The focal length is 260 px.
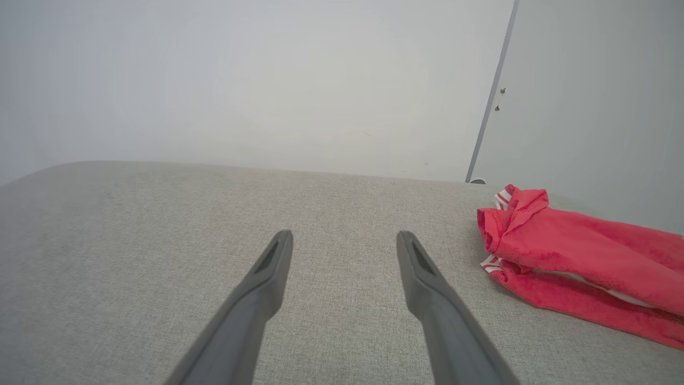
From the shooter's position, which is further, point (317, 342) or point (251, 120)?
point (251, 120)

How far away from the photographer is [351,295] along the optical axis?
9.29 inches

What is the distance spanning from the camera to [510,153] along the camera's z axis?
2.159ft

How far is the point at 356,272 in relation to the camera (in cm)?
25.7

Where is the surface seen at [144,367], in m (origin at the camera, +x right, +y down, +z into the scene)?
(-0.145, 0.130, 0.189)

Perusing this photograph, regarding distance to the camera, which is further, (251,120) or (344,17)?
(251,120)

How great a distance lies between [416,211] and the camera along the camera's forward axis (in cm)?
34.9

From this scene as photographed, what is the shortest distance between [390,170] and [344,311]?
1.545 feet

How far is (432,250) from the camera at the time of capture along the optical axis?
0.935 feet

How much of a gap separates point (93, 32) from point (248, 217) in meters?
0.65

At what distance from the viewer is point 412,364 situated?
7.47 inches

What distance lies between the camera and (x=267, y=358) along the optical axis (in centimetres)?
19.4

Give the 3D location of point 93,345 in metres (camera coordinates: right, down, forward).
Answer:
(-0.196, 0.123, 0.201)

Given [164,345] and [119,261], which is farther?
[119,261]

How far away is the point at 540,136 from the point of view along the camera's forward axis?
625 mm

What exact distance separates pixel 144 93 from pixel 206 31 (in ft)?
0.80

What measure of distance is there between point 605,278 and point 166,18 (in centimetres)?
79.3

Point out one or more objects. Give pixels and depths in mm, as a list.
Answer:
- garment [577, 256]: 221 mm
